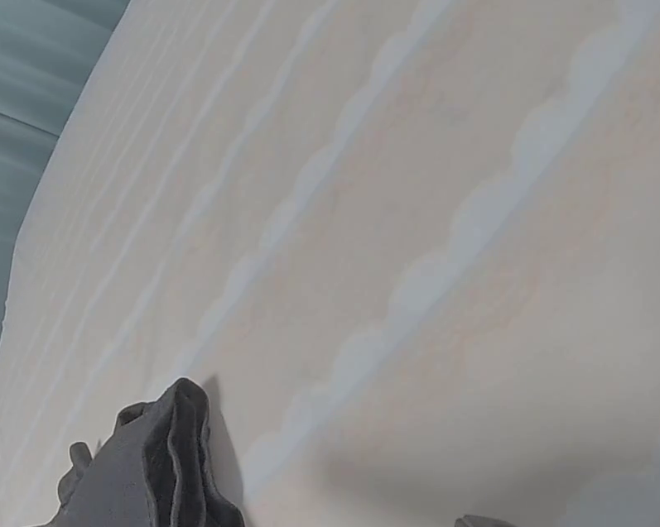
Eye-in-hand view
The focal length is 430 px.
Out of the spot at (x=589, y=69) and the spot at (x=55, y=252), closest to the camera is the spot at (x=589, y=69).
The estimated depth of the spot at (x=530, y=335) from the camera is 4.0 inches.
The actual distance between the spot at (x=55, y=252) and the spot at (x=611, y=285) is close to 25.2 inches.
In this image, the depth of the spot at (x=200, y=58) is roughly 13.1 inches.
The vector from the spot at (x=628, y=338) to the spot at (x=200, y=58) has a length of 13.9 inches.
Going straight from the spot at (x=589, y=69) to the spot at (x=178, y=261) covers 8.4 inches.
